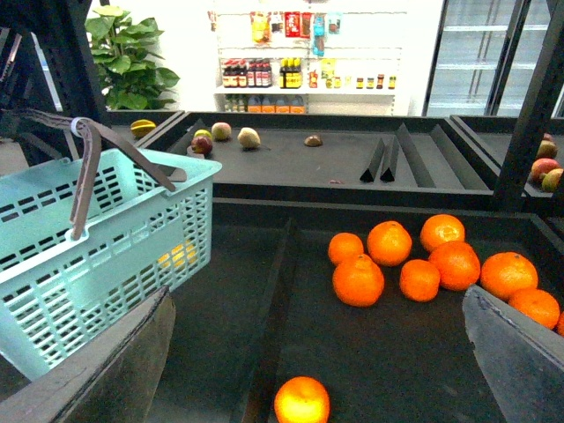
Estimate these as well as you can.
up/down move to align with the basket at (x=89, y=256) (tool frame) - down: 174 millimetres
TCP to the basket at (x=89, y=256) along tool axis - 251 millimetres
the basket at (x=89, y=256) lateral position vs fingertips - left: 233 millimetres
